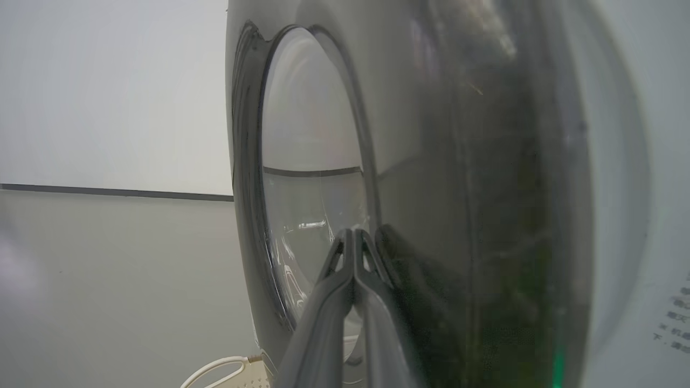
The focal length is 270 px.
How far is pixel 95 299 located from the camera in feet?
2.296

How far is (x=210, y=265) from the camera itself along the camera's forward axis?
88.3 centimetres

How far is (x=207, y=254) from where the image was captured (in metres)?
0.946

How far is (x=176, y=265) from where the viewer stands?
0.871 meters

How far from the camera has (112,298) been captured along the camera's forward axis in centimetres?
70.7

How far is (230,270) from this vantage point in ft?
2.835

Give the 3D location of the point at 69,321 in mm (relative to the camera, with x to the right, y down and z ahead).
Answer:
(-680, 323, 620)

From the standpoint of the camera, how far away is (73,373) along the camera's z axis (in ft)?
1.624

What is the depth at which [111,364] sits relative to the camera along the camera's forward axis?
52.6cm

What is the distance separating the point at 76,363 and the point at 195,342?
23.4cm

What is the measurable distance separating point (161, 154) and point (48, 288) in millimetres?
695

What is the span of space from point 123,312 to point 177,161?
2.652 feet

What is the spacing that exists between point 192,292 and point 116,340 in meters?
0.198

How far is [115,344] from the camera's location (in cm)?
57.3

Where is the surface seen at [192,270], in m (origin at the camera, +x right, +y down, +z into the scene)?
(-0.493, 0.255, 0.852)

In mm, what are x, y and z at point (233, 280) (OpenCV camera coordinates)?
(-340, 273, 812)
